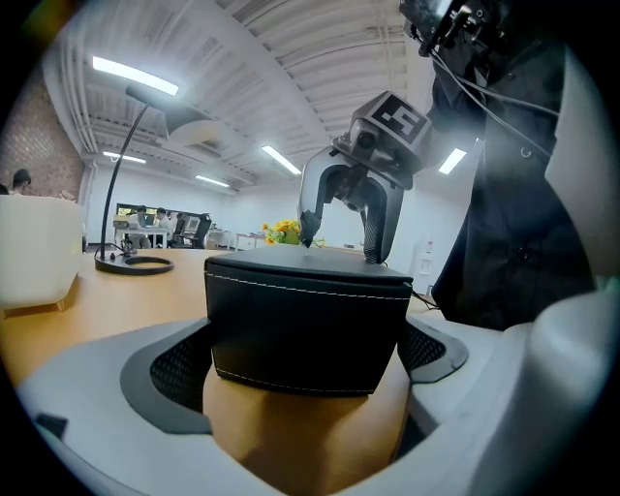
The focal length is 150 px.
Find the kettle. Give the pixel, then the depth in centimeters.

no kettle in view

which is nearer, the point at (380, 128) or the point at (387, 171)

the point at (380, 128)

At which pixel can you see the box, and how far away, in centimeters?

(306, 325), 8.4 centimeters

